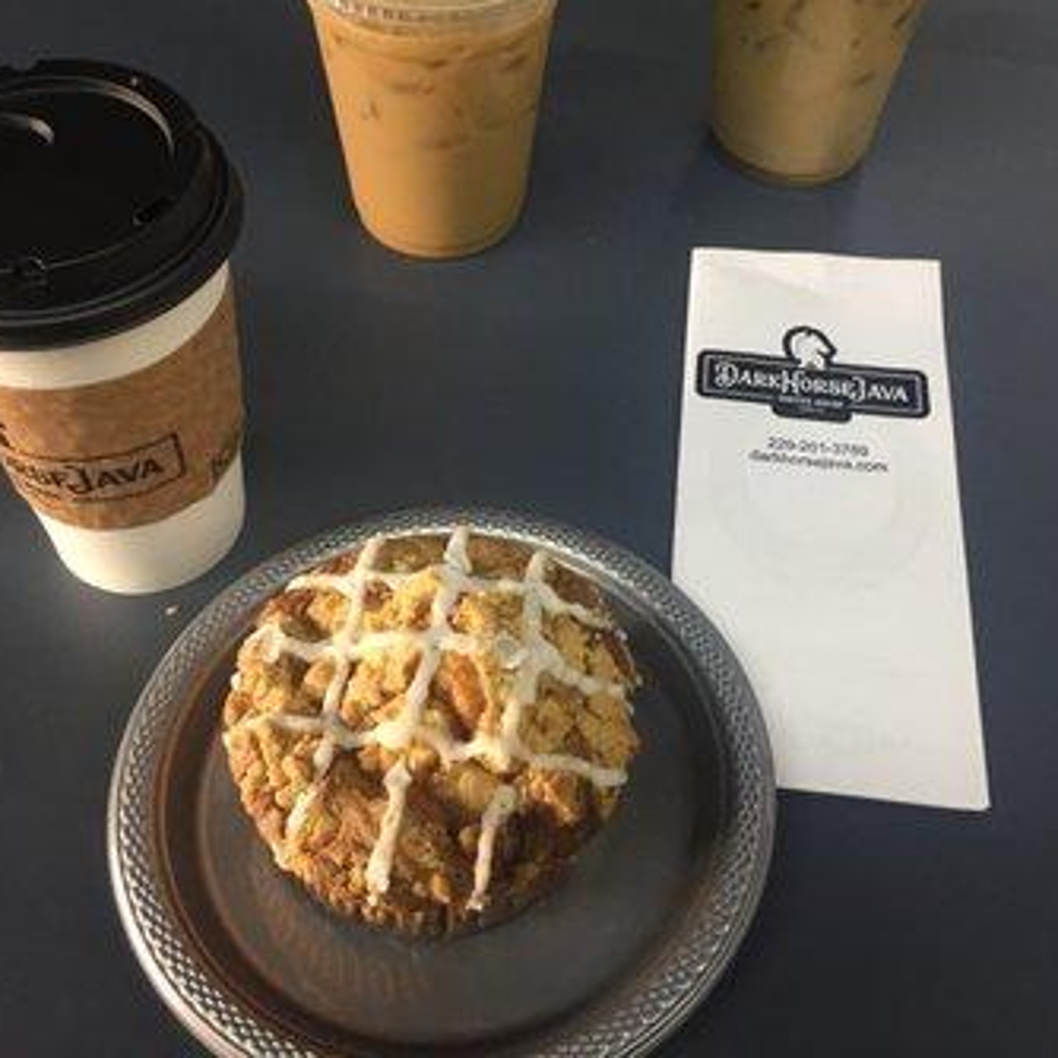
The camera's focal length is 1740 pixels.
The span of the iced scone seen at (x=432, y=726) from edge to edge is 10.4 cm.
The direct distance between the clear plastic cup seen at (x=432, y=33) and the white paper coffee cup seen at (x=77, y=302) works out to 16.1 cm.
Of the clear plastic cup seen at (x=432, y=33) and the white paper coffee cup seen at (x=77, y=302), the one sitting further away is the clear plastic cup.
